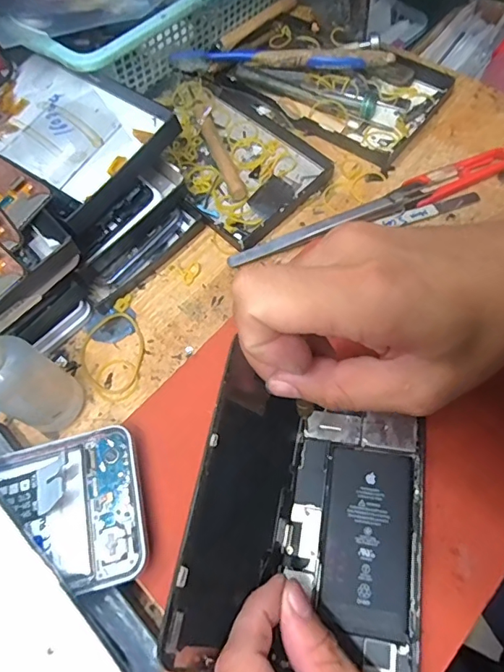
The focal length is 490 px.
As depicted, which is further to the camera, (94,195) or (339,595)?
(94,195)

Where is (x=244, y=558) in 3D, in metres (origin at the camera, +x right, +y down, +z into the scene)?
(-0.003, 0.103, 0.236)

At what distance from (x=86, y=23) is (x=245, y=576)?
382 mm

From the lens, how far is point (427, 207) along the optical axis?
0.343 meters

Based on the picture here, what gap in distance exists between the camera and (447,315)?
17.2 cm

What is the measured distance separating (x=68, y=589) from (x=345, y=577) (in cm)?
13.3

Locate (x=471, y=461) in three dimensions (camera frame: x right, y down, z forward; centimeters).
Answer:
(12.1, 6.9, 27.2)

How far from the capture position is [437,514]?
0.856 ft

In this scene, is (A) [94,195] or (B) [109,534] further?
(A) [94,195]

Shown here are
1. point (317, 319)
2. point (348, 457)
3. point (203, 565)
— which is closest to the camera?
point (317, 319)

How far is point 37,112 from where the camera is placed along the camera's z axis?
36.1 centimetres

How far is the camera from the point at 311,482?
0.270 metres

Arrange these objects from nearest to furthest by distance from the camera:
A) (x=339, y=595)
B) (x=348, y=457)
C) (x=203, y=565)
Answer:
(x=203, y=565), (x=339, y=595), (x=348, y=457)

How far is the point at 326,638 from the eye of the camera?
217 mm

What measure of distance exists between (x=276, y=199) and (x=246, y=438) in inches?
7.44

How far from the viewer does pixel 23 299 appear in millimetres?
293

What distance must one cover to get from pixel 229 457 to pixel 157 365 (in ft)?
0.347

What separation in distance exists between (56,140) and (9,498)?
237 millimetres

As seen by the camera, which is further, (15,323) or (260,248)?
(260,248)

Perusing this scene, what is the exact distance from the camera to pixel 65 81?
1.203 feet

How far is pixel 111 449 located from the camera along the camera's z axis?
0.277 meters

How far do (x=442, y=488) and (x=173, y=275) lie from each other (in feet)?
0.711

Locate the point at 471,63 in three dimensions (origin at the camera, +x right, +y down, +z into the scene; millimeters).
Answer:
(254, -314, 536)
